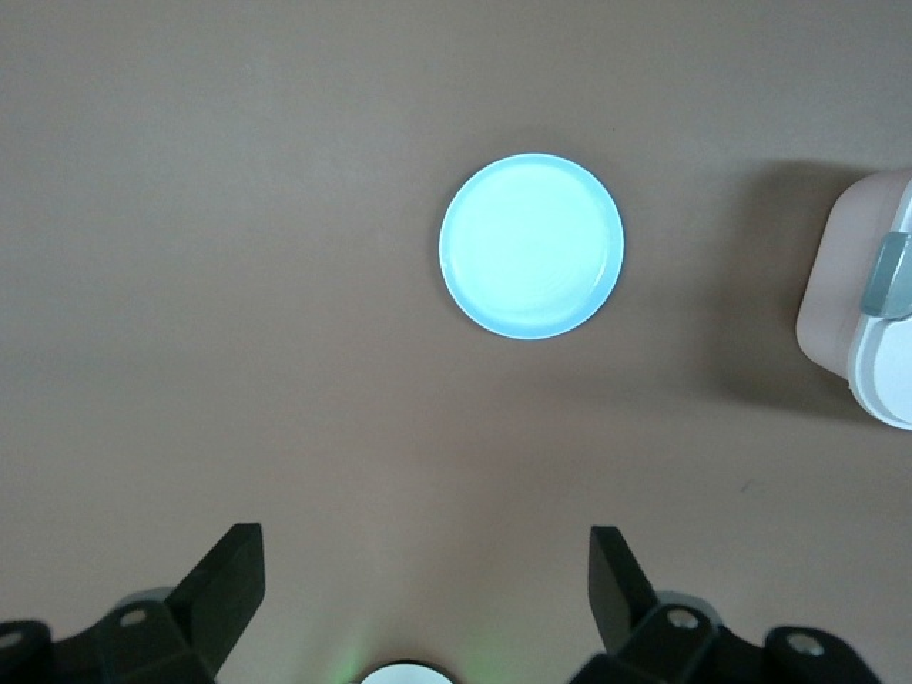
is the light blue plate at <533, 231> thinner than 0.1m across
No.
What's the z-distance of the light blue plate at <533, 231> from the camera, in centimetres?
56.3
